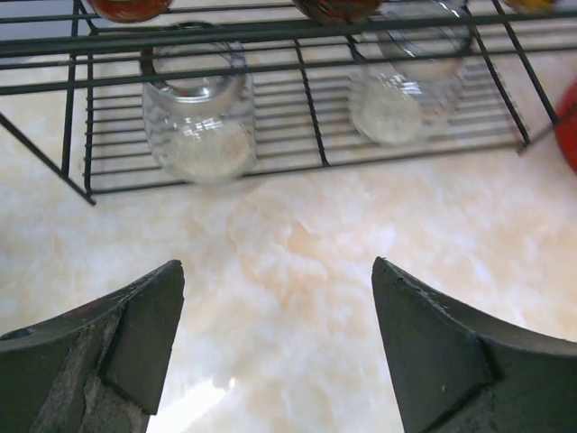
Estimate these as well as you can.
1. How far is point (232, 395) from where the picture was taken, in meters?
0.267 meters.
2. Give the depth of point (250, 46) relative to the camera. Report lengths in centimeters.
38.9 centimeters.
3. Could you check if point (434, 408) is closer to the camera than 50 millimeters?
No.
